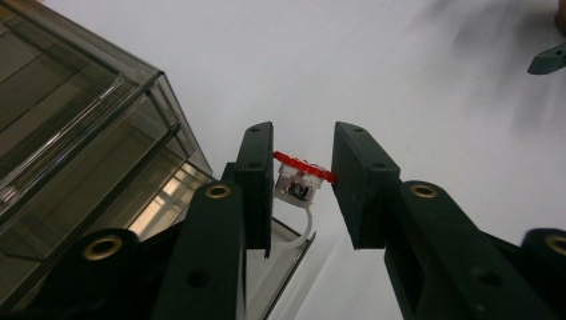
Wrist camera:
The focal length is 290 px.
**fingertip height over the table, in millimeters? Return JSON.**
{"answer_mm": 98}

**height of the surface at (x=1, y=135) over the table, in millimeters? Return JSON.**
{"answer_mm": 22}

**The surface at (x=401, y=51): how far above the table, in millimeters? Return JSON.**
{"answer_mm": 0}

